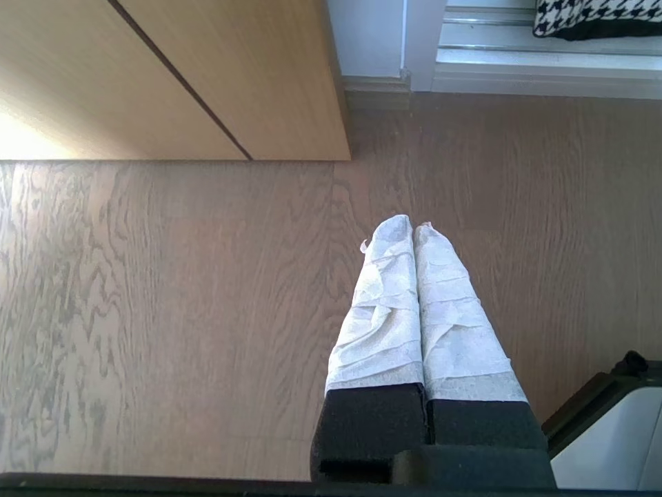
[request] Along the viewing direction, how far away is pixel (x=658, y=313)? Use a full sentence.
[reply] The distance between the lens and pixel (x=658, y=313) is 64.3cm.
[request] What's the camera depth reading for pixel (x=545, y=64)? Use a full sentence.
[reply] Pixel (x=545, y=64) sits 64.4cm from the camera.
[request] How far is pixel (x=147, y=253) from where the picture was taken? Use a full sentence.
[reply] The photo places pixel (x=147, y=253) at a depth of 73.6cm.
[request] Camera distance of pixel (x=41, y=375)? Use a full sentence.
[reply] Pixel (x=41, y=375) is at a depth of 72.8cm.
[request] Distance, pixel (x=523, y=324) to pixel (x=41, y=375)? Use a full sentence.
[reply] The straight-line distance between pixel (x=523, y=324) and pixel (x=41, y=375) is 75.2cm.
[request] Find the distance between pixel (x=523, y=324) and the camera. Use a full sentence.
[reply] Pixel (x=523, y=324) appears at a camera distance of 66.4cm.
